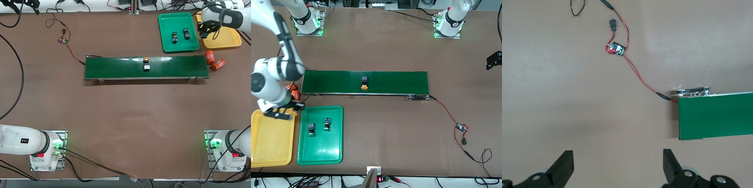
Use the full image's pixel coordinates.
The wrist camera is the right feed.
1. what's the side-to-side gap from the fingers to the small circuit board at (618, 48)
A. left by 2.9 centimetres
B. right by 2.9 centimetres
A
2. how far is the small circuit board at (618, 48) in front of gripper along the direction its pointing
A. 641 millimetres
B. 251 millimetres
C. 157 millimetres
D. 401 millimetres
D
